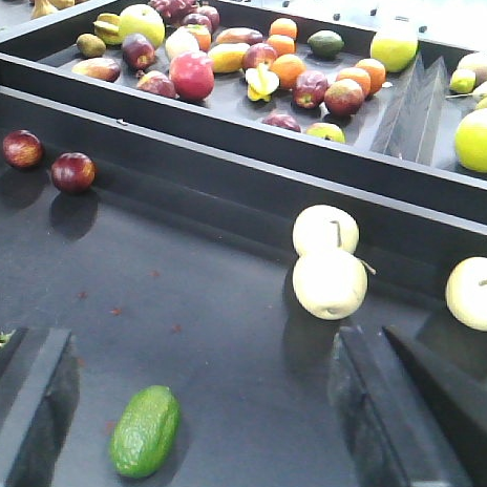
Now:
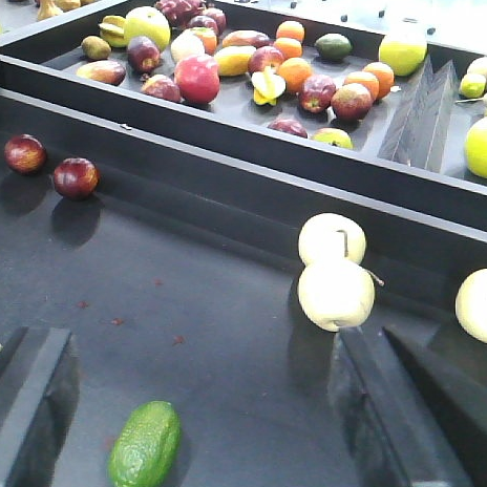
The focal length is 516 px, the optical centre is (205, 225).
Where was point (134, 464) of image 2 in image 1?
[135, 445]
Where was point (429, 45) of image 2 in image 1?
[420, 42]
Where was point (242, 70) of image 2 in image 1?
[236, 67]
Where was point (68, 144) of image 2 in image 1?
[65, 139]
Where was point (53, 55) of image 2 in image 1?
[48, 52]
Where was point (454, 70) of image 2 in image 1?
[445, 66]
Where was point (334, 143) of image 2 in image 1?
[327, 137]
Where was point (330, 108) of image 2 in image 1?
[322, 104]
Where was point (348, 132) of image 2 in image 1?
[341, 127]
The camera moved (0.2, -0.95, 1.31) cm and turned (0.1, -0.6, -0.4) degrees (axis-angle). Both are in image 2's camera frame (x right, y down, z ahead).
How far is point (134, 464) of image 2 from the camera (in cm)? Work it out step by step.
In image 1: (135, 445)
Lens distortion: small
Corrected for the turn = (135, 445) rotated by (-0.1, 0.6, 0.4) degrees = (139, 445)
Disparity in y = 445 - 464 = -19 px
Pixels from centre = 445 - 225 = 220 px
Depth = (focal length * move down - pixels from centre * move ahead) / disparity = (516 * (-0.95) - 220 * 1.31) / (-19) = (-490.2 - 288.2) / (-19) = -778.4 / (-19) = 41.0 cm
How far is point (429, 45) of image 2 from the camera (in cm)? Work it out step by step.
In image 1: (420, 42)
Lens distortion: small
Corrected for the turn = (420, 42) rotated by (-0.1, 0.6, 0.4) degrees = (428, 44)
Disparity in x = 428 - 429 = -1 px, too small to triangulate
Estimated depth ~ 131.8 cm
